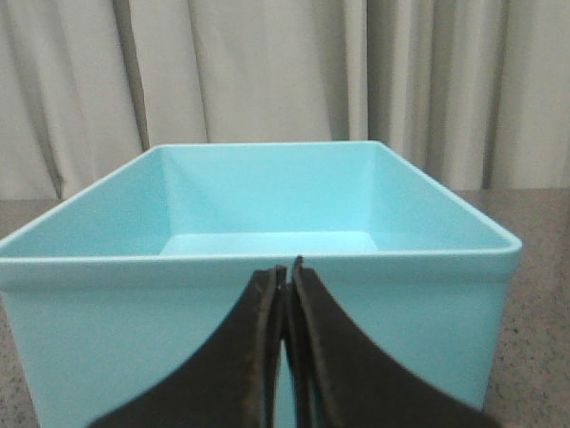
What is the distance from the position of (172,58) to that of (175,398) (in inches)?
24.59

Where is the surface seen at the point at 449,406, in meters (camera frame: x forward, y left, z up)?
(0.063, -0.021, -0.025)

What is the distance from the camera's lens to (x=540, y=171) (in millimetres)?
705

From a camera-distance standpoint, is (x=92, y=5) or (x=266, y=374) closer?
(x=266, y=374)

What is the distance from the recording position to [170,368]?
0.221 m

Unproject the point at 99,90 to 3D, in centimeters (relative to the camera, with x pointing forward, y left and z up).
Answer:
(63.8, 25.4, 17.0)

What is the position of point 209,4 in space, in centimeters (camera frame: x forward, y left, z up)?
(63.5, 10.4, 28.9)

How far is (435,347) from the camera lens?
21.8 cm

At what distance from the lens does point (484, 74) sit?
0.666 meters

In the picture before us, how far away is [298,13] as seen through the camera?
2.027ft

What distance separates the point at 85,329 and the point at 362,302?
0.124m

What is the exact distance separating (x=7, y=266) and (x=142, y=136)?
506 mm

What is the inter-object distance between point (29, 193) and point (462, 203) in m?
0.643

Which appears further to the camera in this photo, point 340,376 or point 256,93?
point 256,93

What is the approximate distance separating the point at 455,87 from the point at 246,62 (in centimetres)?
30.7

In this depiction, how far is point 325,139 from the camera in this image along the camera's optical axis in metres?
0.681

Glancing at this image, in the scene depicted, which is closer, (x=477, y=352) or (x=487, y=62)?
(x=477, y=352)

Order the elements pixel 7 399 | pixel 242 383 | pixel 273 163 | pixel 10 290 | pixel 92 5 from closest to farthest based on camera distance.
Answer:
pixel 242 383
pixel 10 290
pixel 7 399
pixel 273 163
pixel 92 5

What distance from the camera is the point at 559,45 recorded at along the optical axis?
2.113ft

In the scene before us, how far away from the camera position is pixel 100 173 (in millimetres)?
679

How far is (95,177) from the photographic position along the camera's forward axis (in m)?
0.682

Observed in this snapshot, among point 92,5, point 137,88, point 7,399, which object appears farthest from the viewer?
point 137,88

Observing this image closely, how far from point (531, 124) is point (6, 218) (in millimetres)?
735
